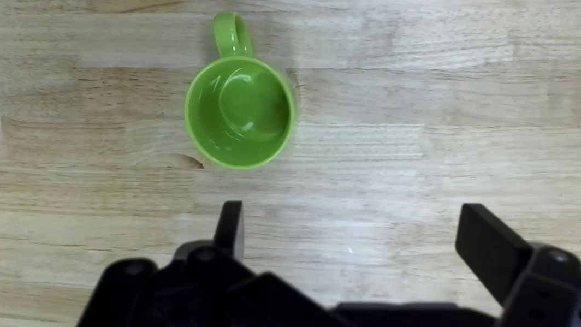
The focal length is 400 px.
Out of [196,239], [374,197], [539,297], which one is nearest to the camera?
[539,297]

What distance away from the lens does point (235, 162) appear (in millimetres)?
317

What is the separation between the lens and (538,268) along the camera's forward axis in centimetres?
11.1

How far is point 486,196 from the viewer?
40.0 cm

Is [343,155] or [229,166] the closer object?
[229,166]

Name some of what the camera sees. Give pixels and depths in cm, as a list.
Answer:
- cup (240, 112): 39.0 cm

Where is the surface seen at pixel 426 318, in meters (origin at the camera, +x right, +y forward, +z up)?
(0.031, 0.093, -0.036)

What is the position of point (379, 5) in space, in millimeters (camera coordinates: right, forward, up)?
(80, 365, 142)

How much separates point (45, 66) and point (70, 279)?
248 mm

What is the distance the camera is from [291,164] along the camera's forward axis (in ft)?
1.34

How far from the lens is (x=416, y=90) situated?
1.248 ft

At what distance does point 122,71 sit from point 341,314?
0.38 m

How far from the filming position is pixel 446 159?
394 millimetres

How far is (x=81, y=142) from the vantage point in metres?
0.42

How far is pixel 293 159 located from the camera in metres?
0.41

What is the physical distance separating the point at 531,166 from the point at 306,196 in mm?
217

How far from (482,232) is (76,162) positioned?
41.4cm

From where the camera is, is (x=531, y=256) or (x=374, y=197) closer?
(x=531, y=256)
